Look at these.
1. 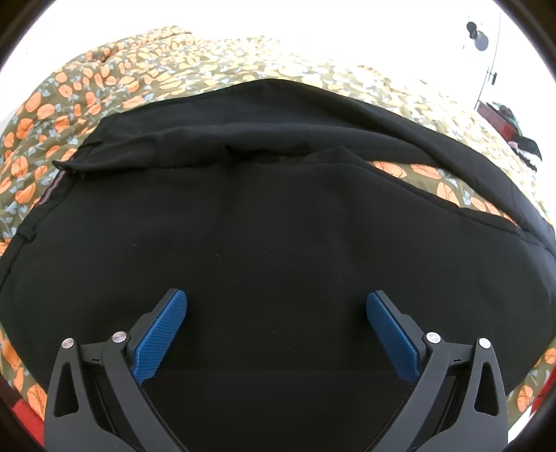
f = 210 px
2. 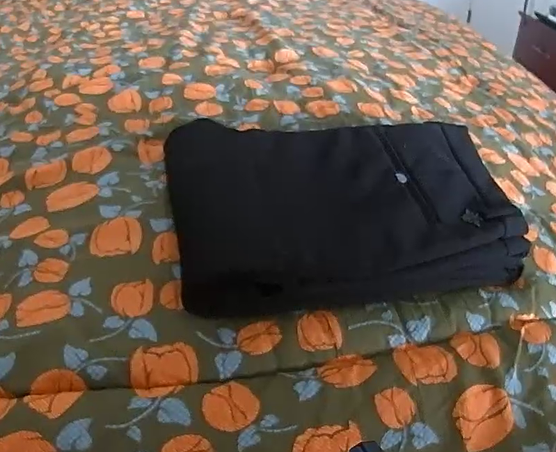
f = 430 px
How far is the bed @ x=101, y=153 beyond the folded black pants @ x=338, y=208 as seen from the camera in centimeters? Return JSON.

{"estimate_cm": 9.1}

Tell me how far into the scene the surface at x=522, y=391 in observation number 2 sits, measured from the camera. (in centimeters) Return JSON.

{"estimate_cm": 27.8}

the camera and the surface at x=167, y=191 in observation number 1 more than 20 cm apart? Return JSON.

{"estimate": false}

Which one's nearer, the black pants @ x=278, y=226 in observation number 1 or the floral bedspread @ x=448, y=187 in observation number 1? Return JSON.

{"estimate": "black pants"}

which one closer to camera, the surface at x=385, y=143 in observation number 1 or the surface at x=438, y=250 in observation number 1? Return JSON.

{"estimate": "surface at x=438, y=250 in observation number 1"}

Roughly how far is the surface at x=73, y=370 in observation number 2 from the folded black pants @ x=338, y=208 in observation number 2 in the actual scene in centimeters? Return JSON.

{"estimate_cm": 25.4}

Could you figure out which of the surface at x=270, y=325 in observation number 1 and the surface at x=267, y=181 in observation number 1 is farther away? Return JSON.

{"estimate": "surface at x=267, y=181 in observation number 1"}

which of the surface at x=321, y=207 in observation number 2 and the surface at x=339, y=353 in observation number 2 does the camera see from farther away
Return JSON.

{"estimate": "surface at x=321, y=207 in observation number 2"}

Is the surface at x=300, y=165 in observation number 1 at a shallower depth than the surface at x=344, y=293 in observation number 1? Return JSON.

{"estimate": false}

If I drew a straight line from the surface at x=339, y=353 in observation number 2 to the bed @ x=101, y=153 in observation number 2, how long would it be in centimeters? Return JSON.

{"estimate_cm": 34.9}

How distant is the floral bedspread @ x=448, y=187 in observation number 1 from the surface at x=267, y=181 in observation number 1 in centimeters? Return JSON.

{"estimate_cm": 19.4}

